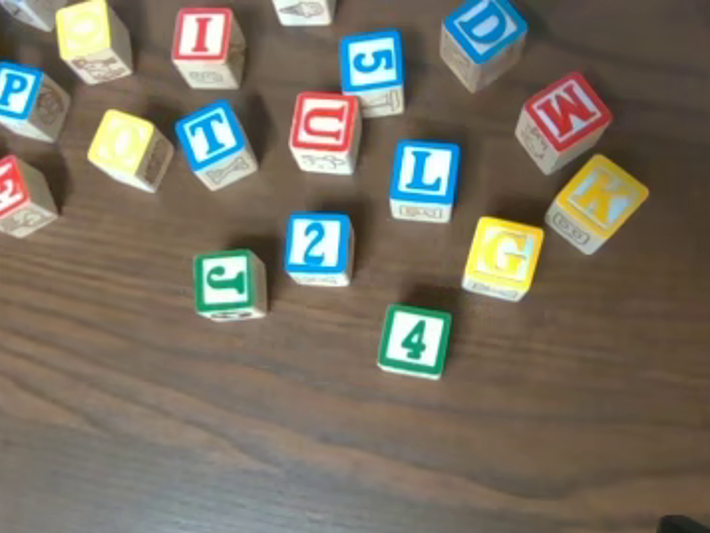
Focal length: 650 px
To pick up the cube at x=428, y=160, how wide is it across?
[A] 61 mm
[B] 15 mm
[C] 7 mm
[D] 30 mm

[D] 30 mm

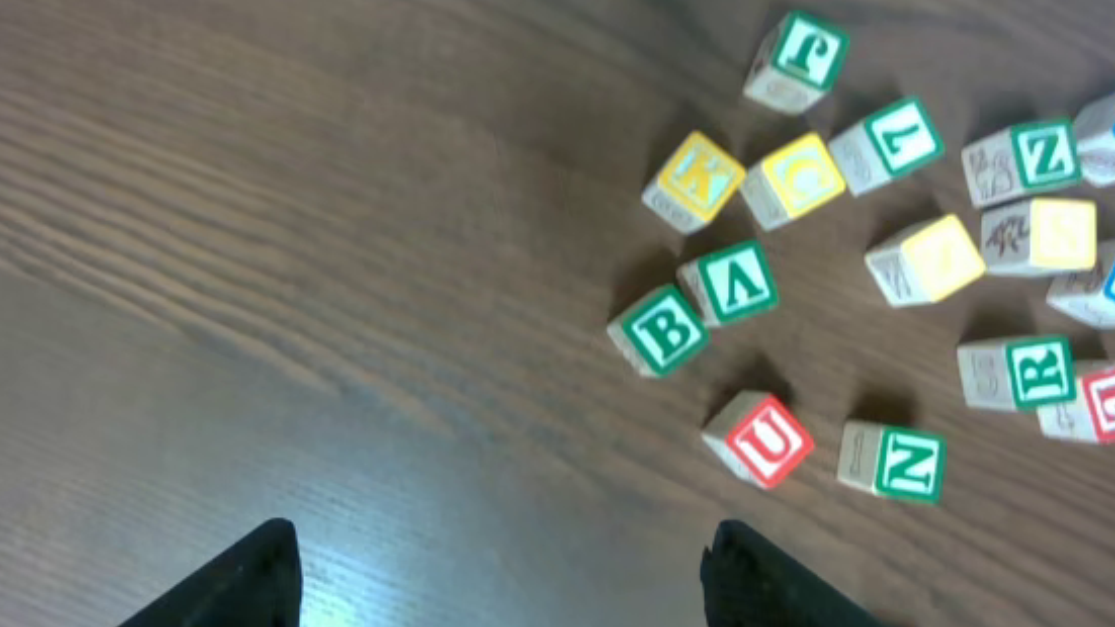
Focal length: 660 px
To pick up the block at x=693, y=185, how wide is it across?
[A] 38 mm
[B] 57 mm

[A] 38 mm

